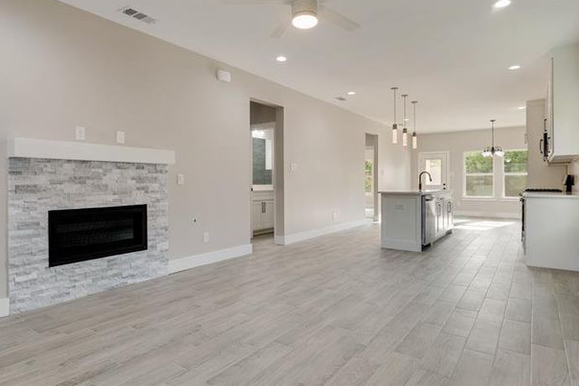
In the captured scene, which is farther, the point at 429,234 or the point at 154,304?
the point at 429,234

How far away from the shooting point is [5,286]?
3.05 m

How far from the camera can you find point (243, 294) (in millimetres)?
3645

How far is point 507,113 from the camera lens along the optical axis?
884cm

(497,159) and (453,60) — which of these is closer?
(453,60)

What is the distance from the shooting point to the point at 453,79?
19.4 feet

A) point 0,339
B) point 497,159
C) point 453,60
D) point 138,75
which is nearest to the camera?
point 0,339

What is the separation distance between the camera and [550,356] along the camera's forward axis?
2423 mm

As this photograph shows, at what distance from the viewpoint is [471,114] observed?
29.2ft

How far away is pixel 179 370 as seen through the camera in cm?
223

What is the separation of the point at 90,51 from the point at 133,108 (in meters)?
0.69

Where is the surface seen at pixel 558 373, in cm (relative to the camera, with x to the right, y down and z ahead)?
(155, 103, 222)

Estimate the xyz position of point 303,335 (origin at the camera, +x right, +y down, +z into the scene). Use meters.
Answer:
(0.10, 1.02, 2.72)

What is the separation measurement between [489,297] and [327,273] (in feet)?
5.53

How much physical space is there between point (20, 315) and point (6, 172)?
1.20 meters

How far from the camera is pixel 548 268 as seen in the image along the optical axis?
475 centimetres

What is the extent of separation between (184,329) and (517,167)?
11156mm

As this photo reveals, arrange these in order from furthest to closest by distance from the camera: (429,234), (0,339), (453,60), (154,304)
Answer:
(429,234), (453,60), (154,304), (0,339)

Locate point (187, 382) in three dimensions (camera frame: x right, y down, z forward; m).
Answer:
(-0.58, 1.05, 2.10)

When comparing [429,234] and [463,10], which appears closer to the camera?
[463,10]

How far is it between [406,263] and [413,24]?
294cm

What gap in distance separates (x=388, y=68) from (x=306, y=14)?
2938 millimetres

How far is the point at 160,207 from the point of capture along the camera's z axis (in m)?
4.24
